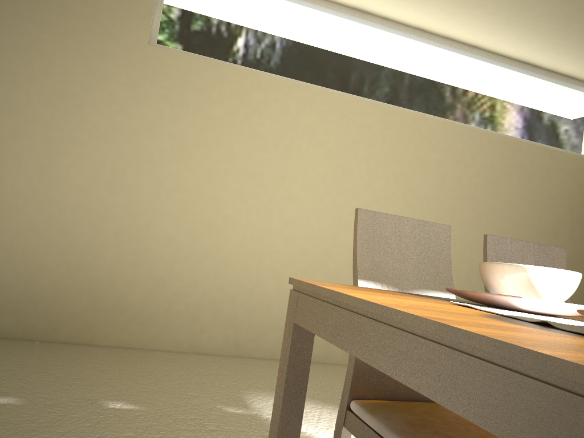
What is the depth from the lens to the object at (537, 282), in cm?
125.0
